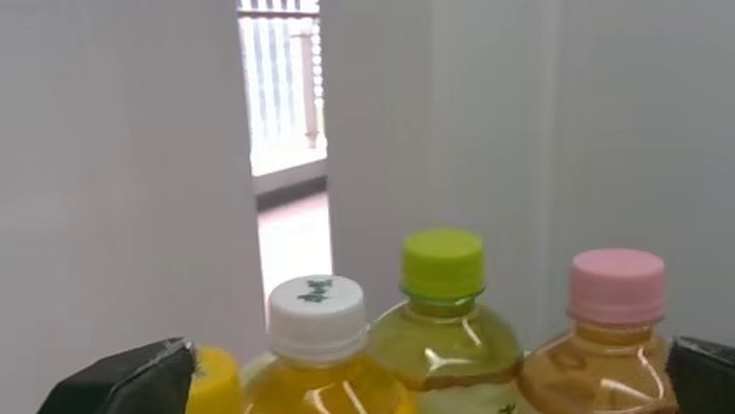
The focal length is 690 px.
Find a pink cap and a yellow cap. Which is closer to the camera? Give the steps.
Pink cap: at (617, 283), depth ≈ 22.1 cm
Yellow cap: at (442, 261), depth ≈ 24.7 cm
Compare the depths: 22.1 < 24.7
Answer: pink cap
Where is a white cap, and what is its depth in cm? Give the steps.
Pixel: (318, 313)
Endpoints: (269, 318), (365, 318)
Size in the image = 365 - 269 = 96 px
True size ≈ 3.2 cm
Distance = focal length · true size / size in the image = 690 · 3.2 / 96 = 23.0 cm
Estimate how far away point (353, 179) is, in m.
0.905
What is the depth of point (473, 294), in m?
0.259
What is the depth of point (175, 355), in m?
0.095
